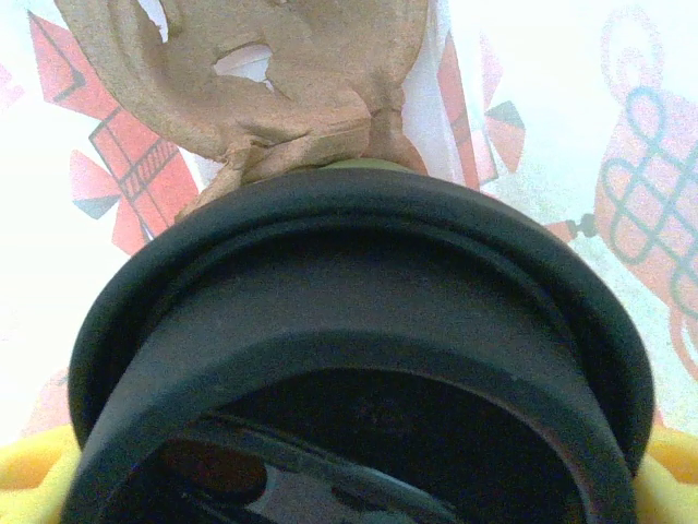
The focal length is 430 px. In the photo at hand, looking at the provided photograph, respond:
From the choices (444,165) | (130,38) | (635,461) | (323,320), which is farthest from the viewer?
(444,165)

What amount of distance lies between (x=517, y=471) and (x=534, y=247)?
45 mm

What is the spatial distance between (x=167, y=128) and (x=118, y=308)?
0.239 ft

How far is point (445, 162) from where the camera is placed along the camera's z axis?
0.185m

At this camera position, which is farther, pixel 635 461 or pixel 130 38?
pixel 130 38

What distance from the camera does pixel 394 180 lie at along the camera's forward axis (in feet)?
0.216

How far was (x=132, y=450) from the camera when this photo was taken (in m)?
0.058

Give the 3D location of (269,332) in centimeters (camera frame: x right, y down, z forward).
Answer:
(-0.9, 0.9, 5.4)

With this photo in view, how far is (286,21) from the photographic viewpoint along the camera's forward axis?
0.476 feet

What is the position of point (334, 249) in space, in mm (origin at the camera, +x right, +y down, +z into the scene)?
(-1, -2, 66)

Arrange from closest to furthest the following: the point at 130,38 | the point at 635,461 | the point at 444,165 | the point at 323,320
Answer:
1. the point at 323,320
2. the point at 635,461
3. the point at 130,38
4. the point at 444,165

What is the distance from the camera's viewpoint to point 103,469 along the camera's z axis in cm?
5.9

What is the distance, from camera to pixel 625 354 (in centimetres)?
7.1

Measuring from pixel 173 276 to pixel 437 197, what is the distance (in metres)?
0.046

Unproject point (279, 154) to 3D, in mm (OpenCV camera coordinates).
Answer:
(-19, -32, 125)

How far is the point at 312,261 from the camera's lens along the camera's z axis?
0.210 feet

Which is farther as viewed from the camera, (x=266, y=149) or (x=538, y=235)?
(x=266, y=149)

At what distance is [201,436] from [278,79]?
118 mm

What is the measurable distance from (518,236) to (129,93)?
113mm

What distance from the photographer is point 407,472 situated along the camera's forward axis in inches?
3.26

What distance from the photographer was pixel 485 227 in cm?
6.5

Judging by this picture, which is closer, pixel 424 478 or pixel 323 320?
pixel 323 320
